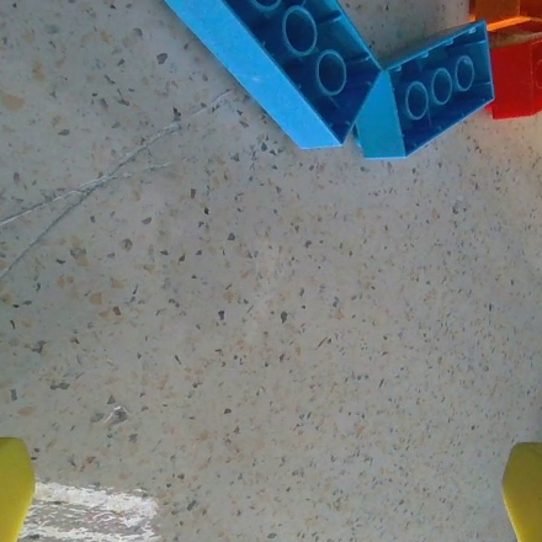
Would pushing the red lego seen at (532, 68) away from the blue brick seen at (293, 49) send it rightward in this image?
yes
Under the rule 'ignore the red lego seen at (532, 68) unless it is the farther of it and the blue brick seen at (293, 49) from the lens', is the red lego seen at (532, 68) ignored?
no
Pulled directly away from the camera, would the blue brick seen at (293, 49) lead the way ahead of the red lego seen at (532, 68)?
no
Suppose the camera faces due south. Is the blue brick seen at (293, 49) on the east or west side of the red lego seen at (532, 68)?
east
